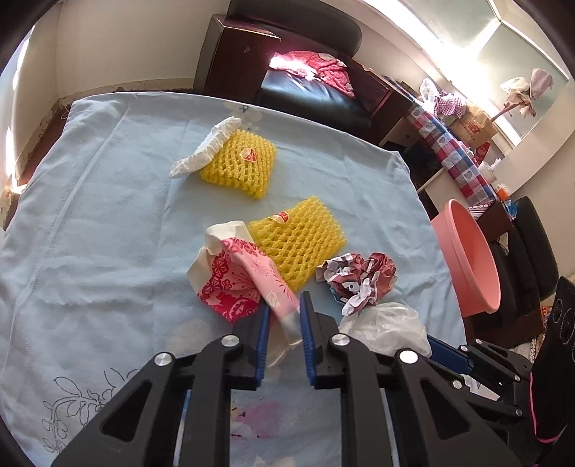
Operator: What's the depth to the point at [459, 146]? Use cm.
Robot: 100.2 cm
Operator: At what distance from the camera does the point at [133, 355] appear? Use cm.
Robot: 10.0 cm
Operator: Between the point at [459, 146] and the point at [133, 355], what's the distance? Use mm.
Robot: 1678 mm
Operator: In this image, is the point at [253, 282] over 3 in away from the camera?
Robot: yes
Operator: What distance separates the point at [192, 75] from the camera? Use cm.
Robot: 97.1 cm
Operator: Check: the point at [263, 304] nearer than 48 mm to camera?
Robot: no
